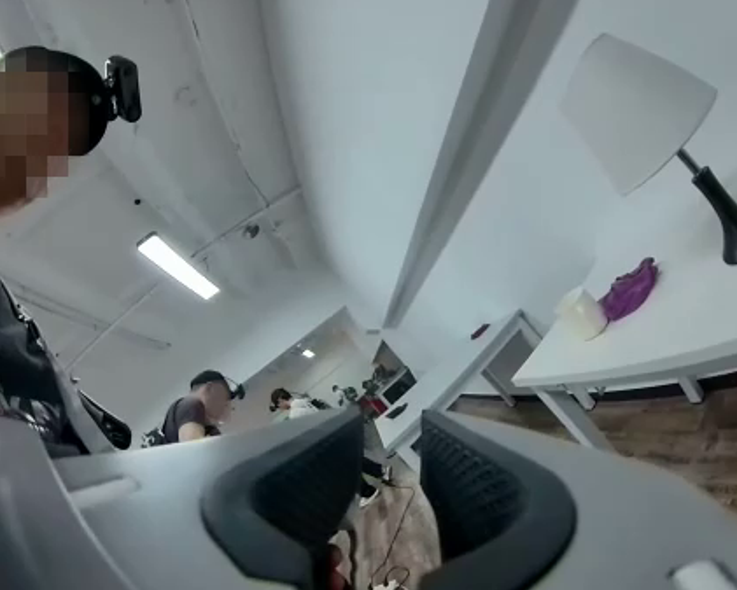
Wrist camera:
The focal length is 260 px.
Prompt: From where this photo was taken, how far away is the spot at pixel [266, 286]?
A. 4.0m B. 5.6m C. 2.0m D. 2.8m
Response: A.

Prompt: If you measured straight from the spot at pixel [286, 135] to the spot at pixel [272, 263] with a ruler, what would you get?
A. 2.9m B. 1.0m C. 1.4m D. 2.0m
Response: D.

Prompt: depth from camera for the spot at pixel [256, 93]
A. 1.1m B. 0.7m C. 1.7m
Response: C.

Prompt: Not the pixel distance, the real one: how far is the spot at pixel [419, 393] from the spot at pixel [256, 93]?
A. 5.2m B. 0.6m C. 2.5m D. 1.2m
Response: C.

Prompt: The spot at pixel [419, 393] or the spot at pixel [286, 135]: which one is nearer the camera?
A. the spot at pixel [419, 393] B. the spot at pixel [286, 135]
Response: A.

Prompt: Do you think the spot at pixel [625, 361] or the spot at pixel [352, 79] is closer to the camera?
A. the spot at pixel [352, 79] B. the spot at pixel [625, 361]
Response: B.

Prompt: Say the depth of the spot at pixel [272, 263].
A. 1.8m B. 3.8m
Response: B.

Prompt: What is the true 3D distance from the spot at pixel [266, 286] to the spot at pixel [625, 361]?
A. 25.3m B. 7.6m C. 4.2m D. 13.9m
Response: C.

